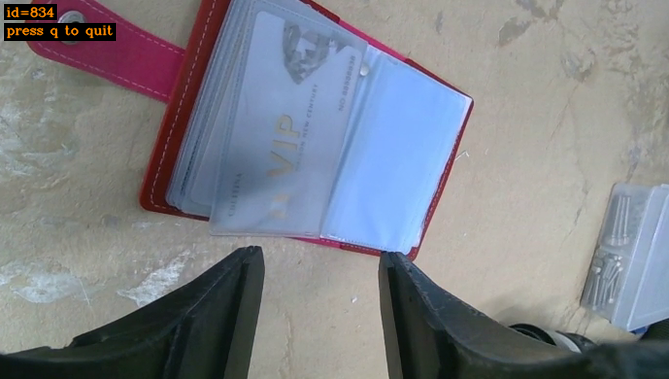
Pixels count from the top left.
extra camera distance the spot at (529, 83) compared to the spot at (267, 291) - 2.9 in
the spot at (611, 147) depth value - 14.4 in
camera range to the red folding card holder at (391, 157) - 8.5 in
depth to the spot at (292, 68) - 6.8 in
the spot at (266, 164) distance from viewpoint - 6.9 in
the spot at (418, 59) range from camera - 8.8 in
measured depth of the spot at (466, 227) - 11.0 in
